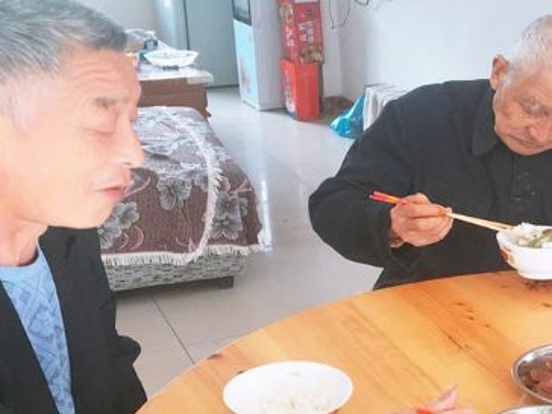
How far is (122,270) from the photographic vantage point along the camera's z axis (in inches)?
134

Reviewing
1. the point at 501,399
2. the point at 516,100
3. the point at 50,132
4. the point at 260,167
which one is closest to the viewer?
the point at 50,132

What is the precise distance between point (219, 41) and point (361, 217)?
5.50m

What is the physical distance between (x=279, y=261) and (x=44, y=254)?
2.54 m

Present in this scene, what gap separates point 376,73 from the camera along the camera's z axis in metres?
5.99

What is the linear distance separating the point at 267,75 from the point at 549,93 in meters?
4.93

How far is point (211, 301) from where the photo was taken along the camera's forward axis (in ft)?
11.5

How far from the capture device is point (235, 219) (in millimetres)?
3463

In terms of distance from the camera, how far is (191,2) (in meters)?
6.99

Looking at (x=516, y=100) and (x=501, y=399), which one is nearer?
(x=501, y=399)

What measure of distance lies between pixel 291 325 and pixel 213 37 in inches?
231

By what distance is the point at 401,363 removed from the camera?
55.2 inches

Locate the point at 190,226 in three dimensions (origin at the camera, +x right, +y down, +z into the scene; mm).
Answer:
(-326, 77, 3394)

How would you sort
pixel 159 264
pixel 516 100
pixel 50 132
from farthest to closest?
pixel 159 264 > pixel 516 100 > pixel 50 132

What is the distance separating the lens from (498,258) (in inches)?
77.3

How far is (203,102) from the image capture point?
5.22 metres

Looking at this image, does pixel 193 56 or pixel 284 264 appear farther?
pixel 193 56

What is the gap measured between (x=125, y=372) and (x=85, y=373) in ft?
0.52

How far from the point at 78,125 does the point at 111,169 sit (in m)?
0.07

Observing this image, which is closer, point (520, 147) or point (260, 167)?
point (520, 147)

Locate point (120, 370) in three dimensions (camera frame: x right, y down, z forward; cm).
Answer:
(-27, 29, 156)

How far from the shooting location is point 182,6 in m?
7.00

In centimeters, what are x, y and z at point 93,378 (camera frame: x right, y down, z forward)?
(-29, 28, 143)
